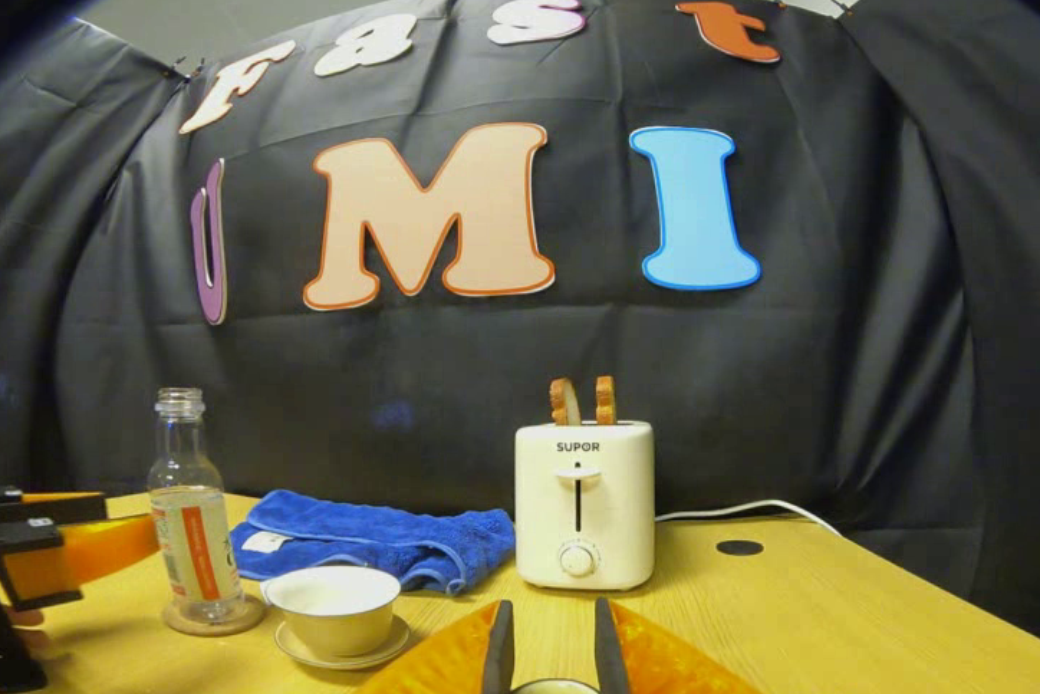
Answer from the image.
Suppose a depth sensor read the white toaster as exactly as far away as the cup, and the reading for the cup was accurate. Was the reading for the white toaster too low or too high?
too low
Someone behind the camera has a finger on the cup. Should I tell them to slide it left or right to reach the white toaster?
right
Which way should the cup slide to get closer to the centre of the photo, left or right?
right
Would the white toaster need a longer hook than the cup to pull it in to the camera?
yes
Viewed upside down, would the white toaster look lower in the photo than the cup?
yes
